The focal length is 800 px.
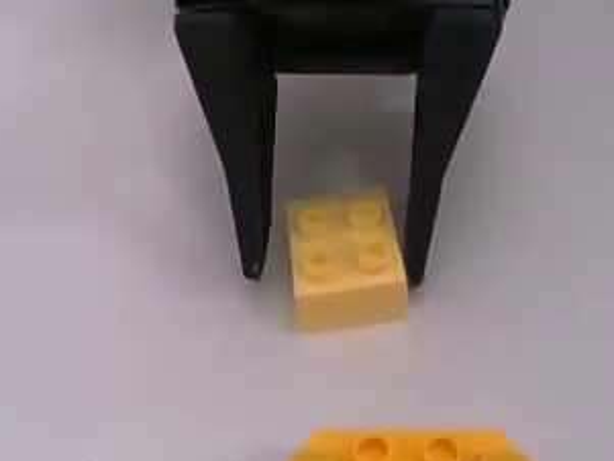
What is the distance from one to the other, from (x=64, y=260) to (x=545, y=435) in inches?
6.41

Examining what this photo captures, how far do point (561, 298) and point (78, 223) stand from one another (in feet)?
0.539

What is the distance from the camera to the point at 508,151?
0.282 m

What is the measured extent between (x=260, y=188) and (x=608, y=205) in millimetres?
118

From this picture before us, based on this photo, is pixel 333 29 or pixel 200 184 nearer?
pixel 333 29

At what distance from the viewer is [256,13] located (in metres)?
0.216

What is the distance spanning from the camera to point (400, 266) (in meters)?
0.233

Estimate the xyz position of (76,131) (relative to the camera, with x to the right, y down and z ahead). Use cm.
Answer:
(-9.1, -3.9, 31.4)

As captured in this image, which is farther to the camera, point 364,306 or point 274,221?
point 274,221

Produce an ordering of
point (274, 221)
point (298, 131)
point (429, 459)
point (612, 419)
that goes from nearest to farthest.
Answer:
point (429, 459), point (612, 419), point (274, 221), point (298, 131)

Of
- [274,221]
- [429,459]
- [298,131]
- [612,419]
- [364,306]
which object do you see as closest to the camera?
[429,459]

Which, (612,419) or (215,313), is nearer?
(612,419)

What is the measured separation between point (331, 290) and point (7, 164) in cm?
14.9

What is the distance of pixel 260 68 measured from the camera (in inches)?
8.94

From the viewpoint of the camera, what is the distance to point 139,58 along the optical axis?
34.1 cm

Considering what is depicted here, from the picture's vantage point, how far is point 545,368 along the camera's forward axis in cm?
22.6

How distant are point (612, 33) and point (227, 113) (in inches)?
7.21

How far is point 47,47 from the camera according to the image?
0.353 meters

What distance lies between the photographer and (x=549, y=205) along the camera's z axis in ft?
0.868

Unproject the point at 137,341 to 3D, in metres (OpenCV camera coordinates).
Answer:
(-0.052, 0.034, 0.247)

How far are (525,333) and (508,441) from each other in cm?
4.7

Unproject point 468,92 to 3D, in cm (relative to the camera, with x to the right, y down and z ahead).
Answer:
(4.4, -3.8, 21.5)

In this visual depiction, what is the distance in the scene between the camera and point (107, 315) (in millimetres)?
255
